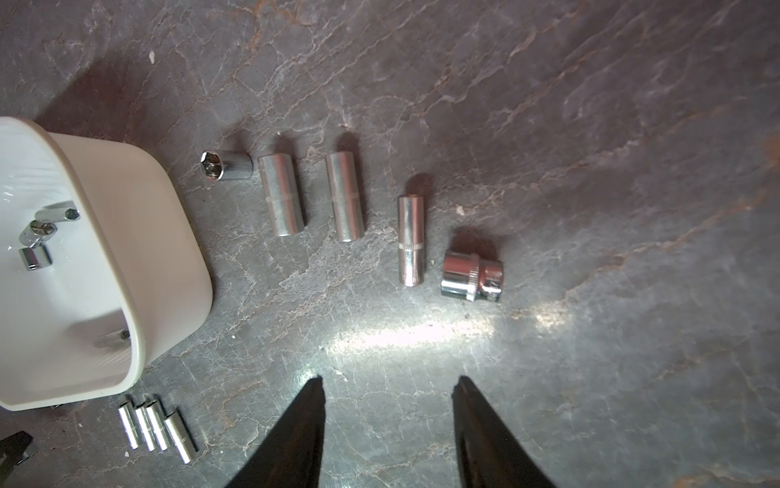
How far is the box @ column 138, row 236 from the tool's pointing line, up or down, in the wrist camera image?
13 millimetres up
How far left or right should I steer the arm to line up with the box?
156 millimetres left
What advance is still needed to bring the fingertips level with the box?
91 millimetres
